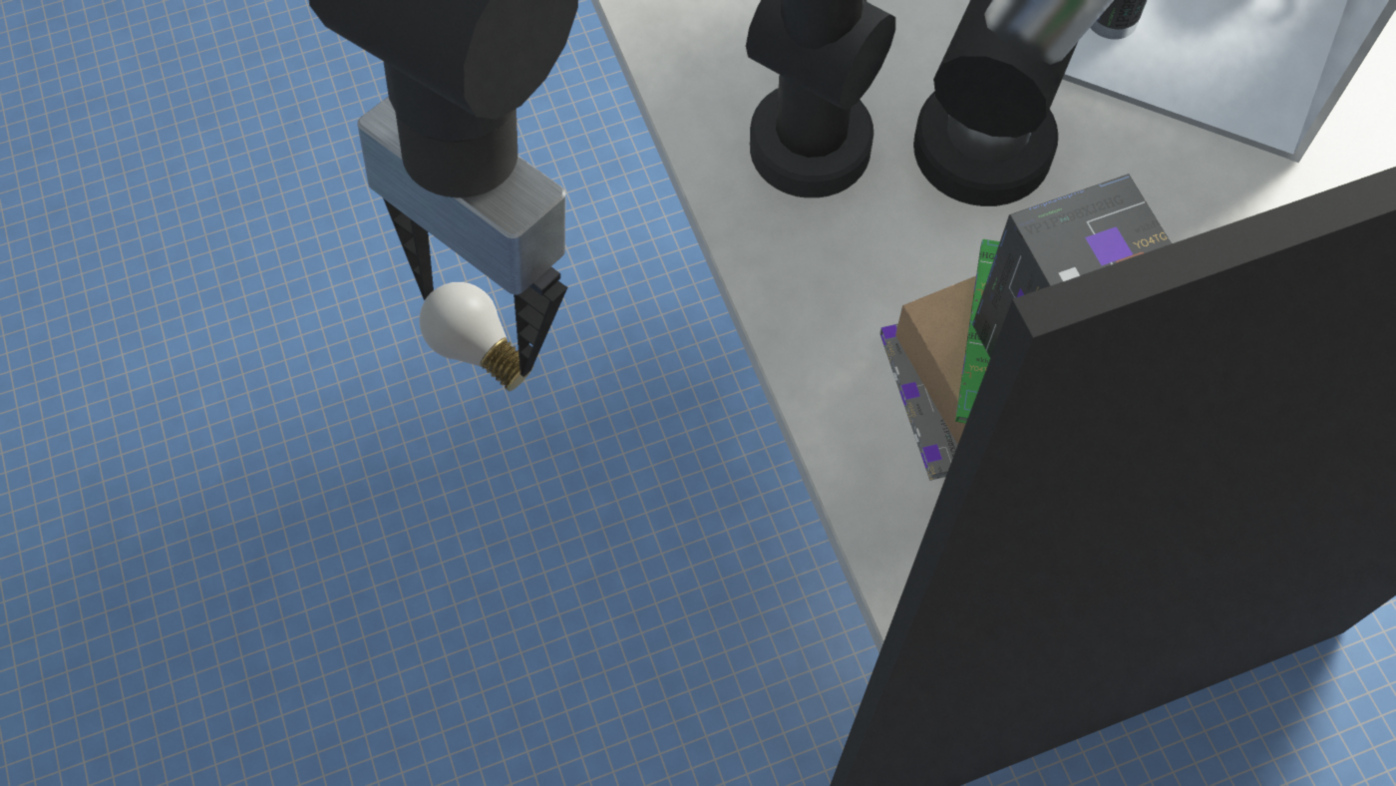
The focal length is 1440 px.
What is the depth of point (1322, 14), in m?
1.416
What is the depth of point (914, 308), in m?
1.212
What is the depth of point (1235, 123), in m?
1.361
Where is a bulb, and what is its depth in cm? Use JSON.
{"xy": [470, 331], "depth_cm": 93.0}
